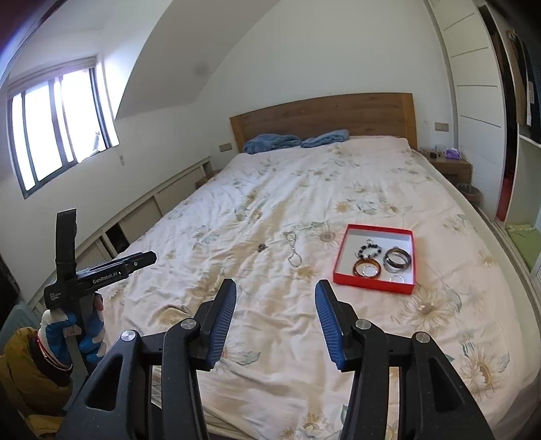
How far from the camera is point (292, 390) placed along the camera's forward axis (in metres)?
0.285

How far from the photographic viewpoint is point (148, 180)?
160.4cm

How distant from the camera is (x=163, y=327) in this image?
42.8cm

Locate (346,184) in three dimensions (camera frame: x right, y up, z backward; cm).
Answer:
(34.9, 22.6, -97.0)

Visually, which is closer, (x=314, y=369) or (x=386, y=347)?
(x=386, y=347)

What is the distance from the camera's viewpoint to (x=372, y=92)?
145.1cm

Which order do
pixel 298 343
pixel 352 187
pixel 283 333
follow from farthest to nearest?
pixel 352 187, pixel 283 333, pixel 298 343

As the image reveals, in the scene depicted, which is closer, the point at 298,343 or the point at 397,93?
the point at 298,343

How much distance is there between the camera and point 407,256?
1.606ft

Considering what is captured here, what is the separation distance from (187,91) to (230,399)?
2476 mm

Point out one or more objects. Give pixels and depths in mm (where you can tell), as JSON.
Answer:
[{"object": "silver chain necklace", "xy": [293, 248]}, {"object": "dark bangle", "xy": [398, 259]}, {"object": "thin silver ring", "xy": [396, 279]}, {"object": "black beaded bracelet", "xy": [370, 250]}, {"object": "amber bangle", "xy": [367, 268]}, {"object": "red tray", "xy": [340, 260], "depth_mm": 548}]

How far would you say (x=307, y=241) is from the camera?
0.655 m

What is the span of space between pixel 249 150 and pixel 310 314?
1.609 m

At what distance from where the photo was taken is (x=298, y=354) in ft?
1.171

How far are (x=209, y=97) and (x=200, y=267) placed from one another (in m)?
2.166

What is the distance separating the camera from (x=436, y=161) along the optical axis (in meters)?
1.304

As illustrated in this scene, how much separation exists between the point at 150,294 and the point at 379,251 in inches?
28.62

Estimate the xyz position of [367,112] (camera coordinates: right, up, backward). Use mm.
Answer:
(839, 1088, -1558)
